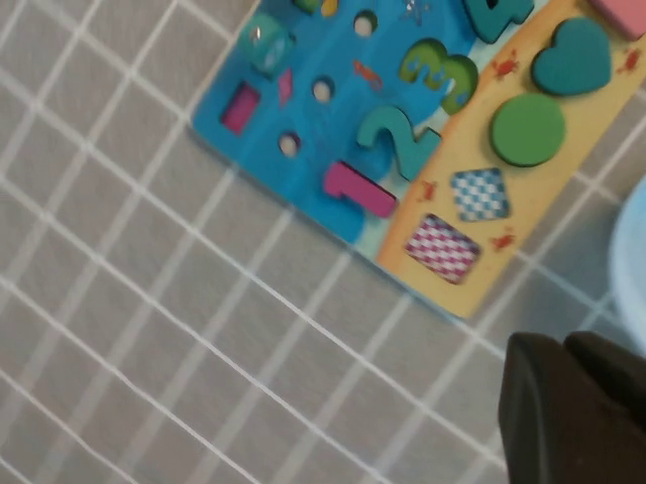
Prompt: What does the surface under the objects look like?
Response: It is a greyish surface with a grid of pale lines crossing it.

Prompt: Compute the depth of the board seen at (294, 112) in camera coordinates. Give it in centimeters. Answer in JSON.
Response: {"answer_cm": 31.4}

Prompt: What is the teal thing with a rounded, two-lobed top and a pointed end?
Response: It is a heart-shaped puzzle piece.

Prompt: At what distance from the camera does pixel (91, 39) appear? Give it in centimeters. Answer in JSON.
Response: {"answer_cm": 32.6}

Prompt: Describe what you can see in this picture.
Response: A colourful children's puzzle board with number and shape pieces lies on a grey surface with a checked pattern of pale lines. Part of a pale blue round object shows at the right edge, and a dark gripper part is in the lower right corner.

